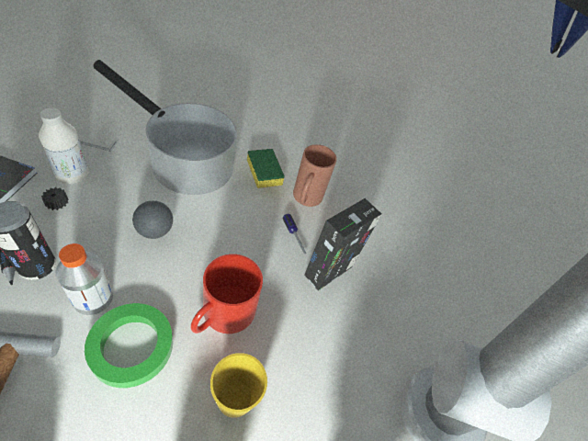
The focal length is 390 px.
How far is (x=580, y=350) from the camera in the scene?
1.170ft

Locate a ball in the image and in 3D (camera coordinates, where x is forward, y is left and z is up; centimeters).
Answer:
(152,220), at (64.0, 23.4, 0.1)

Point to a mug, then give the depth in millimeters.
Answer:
(314,175), 730 millimeters

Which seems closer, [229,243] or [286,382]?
[286,382]

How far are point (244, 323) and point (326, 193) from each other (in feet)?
1.168

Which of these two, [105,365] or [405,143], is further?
[405,143]

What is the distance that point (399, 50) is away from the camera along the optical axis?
1.327 meters

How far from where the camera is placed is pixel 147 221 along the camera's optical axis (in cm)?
63.8

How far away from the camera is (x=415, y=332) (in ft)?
2.186

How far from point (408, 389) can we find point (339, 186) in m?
0.436

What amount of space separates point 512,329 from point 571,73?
1506mm

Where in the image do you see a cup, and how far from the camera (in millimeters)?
[238, 384], 557 millimeters

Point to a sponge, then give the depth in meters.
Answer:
(265, 168), 0.808 meters

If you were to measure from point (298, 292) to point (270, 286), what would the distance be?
0.049m

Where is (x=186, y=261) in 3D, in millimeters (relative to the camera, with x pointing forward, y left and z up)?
(671, 186, -71)

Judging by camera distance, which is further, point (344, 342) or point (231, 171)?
point (231, 171)

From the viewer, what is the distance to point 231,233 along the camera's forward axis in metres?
0.724

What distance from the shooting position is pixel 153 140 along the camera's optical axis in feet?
2.544

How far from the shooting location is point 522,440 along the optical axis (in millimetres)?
453

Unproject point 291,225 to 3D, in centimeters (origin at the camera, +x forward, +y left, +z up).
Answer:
(73.9, 0.4, -1.0)

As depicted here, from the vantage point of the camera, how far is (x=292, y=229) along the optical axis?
736mm
